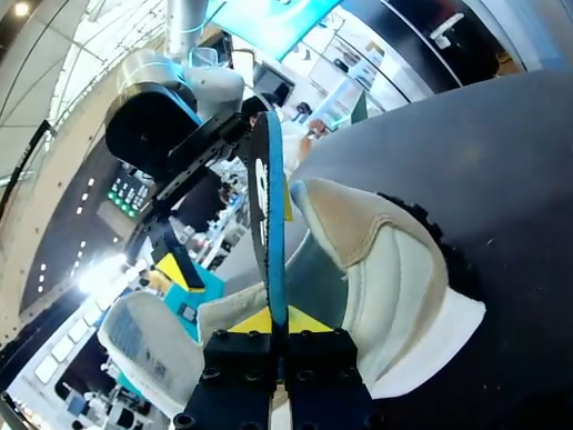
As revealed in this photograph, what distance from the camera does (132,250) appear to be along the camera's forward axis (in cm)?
526.9

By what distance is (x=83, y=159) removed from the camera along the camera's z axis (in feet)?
13.990

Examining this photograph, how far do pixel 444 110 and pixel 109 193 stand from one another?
7178 mm

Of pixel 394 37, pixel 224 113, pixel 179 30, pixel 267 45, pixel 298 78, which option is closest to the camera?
pixel 224 113

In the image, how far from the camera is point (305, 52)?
11.038ft

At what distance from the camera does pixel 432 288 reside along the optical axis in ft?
0.297

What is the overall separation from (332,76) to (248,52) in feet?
6.777

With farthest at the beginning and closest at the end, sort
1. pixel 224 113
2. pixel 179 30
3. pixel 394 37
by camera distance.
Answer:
pixel 394 37 > pixel 179 30 > pixel 224 113

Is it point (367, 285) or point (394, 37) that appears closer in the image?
point (367, 285)

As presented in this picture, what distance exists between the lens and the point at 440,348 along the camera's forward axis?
0.307 feet

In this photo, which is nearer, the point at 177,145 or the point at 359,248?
the point at 359,248

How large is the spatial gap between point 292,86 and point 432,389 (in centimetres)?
547.4

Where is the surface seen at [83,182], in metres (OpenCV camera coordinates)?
(-5.538, -0.909, 4.609)

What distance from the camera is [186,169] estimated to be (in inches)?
7.62

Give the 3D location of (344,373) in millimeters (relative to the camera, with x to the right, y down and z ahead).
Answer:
(20, 53, 64)

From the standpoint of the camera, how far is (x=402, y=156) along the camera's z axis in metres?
0.295

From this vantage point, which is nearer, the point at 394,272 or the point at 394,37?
the point at 394,272

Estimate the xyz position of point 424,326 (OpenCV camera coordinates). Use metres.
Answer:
(0.069, 0.055, 0.093)

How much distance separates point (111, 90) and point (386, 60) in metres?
6.082

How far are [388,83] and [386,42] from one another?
0.358 metres

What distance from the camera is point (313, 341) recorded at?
0.080 m

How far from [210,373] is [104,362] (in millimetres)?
6727

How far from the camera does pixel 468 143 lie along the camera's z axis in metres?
0.184
